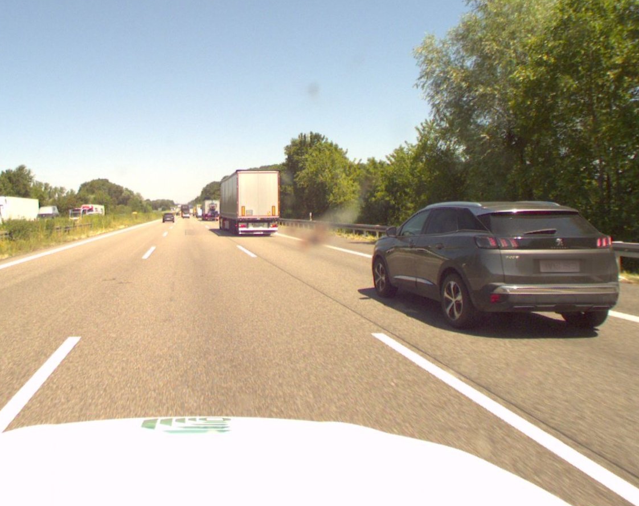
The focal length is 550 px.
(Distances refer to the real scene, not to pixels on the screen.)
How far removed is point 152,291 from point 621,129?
49.0ft

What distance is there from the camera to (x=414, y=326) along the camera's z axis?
777 centimetres

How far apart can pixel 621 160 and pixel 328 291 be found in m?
12.2

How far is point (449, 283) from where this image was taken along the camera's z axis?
8.18 meters

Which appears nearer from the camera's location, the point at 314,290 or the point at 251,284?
the point at 314,290

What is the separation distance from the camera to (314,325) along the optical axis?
756 cm

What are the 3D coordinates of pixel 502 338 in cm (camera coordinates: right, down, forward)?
(186, 89, 682)

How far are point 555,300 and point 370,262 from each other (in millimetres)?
10535

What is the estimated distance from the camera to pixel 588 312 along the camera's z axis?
6.28 metres

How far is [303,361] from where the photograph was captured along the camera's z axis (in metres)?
5.79

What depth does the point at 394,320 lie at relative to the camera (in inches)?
323

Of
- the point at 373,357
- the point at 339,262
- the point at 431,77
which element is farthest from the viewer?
the point at 431,77

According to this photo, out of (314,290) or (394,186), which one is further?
(394,186)

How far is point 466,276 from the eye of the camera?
7.56 m

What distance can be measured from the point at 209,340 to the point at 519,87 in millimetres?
17163

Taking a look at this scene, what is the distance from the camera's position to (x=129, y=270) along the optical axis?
45.4 feet

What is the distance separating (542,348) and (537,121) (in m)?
16.2

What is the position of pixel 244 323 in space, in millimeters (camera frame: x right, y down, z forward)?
(-1051, 931, 7451)

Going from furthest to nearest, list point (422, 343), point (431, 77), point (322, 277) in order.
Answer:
1. point (431, 77)
2. point (322, 277)
3. point (422, 343)

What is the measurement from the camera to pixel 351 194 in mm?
49512

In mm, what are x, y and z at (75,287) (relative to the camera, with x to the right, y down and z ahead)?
(-4996, 730, 10562)

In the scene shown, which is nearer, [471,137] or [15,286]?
[15,286]

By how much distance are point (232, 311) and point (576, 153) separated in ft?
60.9
